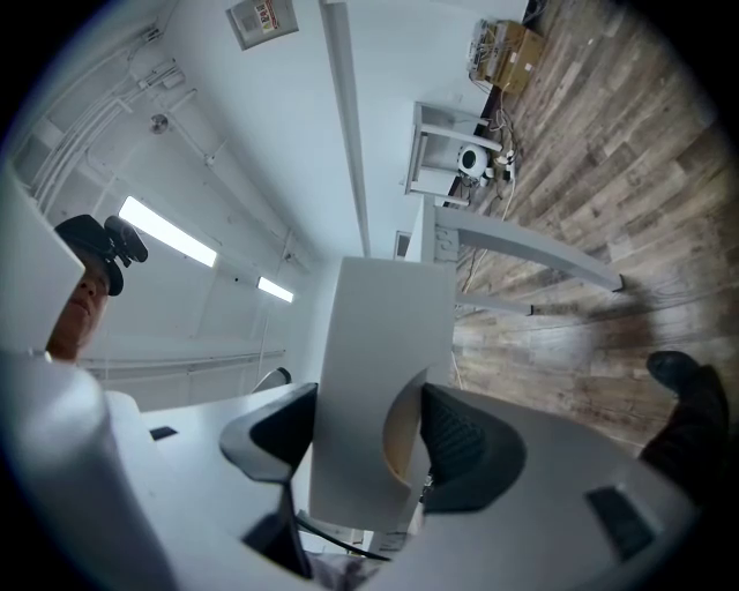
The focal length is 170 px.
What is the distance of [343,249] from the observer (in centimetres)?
408.1

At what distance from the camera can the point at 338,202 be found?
2.538 m

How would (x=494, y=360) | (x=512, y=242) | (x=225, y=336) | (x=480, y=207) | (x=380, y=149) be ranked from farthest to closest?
(x=225, y=336)
(x=380, y=149)
(x=480, y=207)
(x=494, y=360)
(x=512, y=242)

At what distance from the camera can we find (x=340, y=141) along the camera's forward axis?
1.526 meters

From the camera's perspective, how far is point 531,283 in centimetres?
76.9

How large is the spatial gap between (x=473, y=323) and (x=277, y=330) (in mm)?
4268

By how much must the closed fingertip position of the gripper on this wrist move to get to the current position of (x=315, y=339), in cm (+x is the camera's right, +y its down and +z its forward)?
(-145.3, 103.1, 433.8)

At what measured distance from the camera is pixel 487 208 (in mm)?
1242

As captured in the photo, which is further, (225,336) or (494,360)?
(225,336)

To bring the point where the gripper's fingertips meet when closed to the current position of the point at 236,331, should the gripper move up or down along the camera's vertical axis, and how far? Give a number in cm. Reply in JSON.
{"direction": "down", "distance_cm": 55.5}

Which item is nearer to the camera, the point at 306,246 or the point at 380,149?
the point at 380,149

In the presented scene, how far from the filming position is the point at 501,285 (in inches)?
41.23

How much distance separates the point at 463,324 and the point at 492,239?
4.767 ft

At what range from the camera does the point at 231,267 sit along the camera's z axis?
243.3cm

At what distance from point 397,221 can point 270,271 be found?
2781 millimetres

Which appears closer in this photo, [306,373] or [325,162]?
[325,162]

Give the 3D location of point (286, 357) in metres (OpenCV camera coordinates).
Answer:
(-2.273, 1.576, 4.333)

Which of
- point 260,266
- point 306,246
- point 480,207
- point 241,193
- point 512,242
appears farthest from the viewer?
point 306,246

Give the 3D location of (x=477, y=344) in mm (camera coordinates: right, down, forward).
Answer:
(861, 367, 1258)

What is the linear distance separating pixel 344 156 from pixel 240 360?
12.443 feet

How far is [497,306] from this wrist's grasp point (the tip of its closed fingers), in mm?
892

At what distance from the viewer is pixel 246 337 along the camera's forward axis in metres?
3.024

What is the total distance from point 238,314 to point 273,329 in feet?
3.936

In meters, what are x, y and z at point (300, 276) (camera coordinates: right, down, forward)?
(-1.961, -0.637, 4.661)

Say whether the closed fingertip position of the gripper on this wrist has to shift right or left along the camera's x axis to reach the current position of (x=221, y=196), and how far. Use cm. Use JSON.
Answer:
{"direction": "left", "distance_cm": 218.7}

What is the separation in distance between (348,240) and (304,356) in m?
3.150

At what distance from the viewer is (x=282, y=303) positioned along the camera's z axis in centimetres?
408.5
